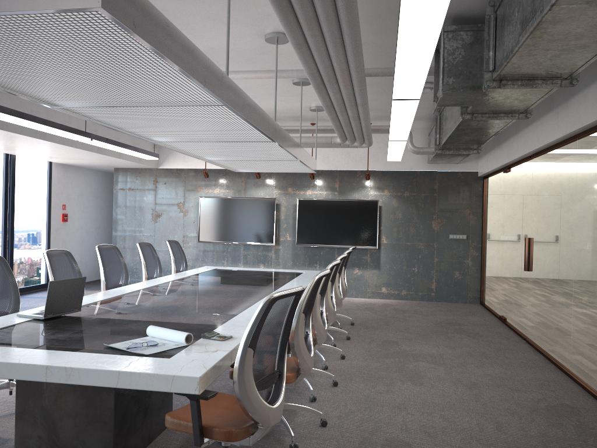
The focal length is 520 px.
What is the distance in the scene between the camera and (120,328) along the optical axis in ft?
11.5

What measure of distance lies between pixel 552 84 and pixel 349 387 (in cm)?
308

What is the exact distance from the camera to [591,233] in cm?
480

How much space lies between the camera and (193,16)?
4.73m

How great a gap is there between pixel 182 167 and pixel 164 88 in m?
7.79

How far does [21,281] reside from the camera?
31.6 ft

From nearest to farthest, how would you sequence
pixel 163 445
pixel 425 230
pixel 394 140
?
pixel 163 445 → pixel 394 140 → pixel 425 230

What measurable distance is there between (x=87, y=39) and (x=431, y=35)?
165 cm

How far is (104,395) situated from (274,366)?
3.24 ft

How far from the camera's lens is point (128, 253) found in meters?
11.0

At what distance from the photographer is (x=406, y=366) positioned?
5.47 metres

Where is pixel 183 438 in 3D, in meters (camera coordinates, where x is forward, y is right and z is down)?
(3.54, -0.78, 1.47)

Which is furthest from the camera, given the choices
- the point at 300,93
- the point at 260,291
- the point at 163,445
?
the point at 300,93

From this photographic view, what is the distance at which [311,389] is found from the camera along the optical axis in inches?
171

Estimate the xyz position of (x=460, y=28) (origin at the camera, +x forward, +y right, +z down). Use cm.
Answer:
(454, 142, -172)

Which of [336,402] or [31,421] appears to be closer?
[31,421]

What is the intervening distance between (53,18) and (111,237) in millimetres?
11264

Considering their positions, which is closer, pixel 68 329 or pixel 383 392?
pixel 68 329

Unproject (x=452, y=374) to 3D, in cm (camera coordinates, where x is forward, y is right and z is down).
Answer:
(522, 156, 152)

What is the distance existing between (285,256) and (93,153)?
13.5 feet

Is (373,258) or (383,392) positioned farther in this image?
(373,258)

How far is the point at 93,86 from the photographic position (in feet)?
10.6

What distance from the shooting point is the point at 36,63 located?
2.78 m
